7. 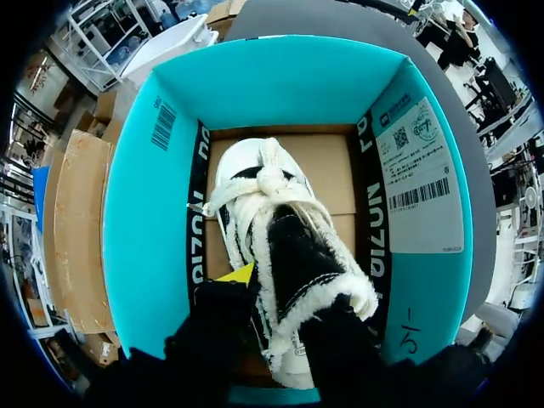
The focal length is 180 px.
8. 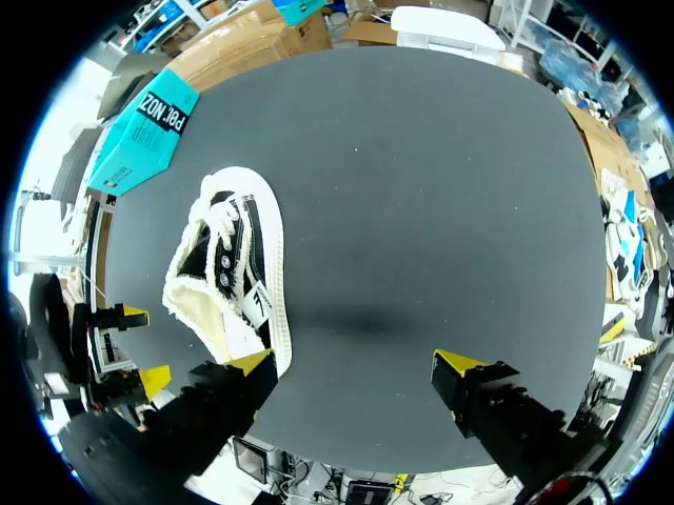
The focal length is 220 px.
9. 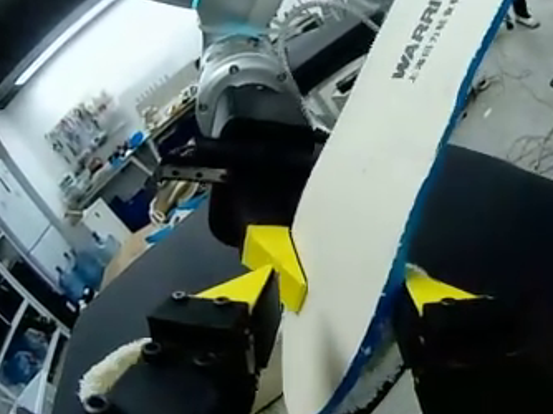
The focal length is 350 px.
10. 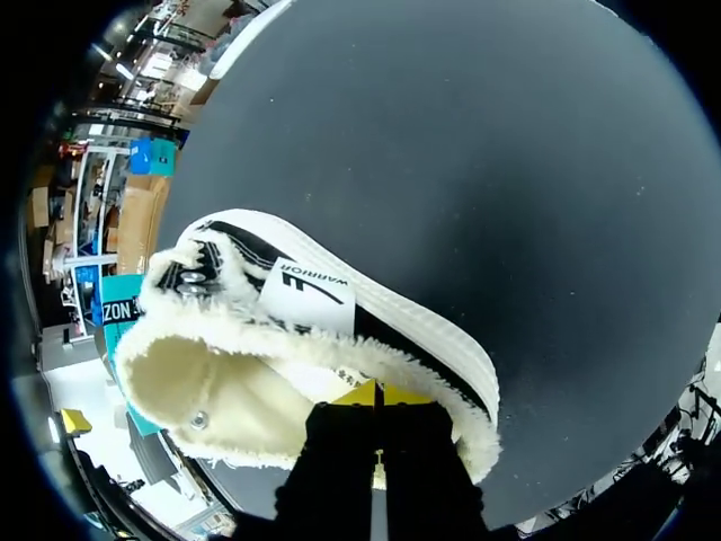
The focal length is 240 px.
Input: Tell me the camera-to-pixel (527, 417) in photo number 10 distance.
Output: roughly 9.8 cm
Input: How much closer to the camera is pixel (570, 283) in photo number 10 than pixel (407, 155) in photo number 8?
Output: 14.2 cm
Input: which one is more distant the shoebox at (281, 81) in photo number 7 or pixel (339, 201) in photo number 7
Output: pixel (339, 201) in photo number 7
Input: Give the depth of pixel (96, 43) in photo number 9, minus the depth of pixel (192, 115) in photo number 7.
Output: 370.1 cm
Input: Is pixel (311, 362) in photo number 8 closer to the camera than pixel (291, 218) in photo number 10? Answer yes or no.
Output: no
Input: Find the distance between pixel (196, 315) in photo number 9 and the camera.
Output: roughly 8.6 cm
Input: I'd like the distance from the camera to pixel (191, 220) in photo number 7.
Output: roughly 16.3 cm
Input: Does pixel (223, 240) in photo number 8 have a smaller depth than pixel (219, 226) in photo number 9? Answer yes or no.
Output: yes
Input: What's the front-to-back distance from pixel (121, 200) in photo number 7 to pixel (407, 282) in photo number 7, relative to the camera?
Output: roughly 2.5 cm
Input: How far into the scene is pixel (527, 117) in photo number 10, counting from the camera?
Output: roughly 8.3 cm
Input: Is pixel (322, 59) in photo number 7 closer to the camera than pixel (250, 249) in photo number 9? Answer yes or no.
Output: yes
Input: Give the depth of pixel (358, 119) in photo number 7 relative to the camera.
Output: roughly 18.2 cm
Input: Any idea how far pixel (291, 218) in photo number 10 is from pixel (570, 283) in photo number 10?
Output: roughly 17.2 cm
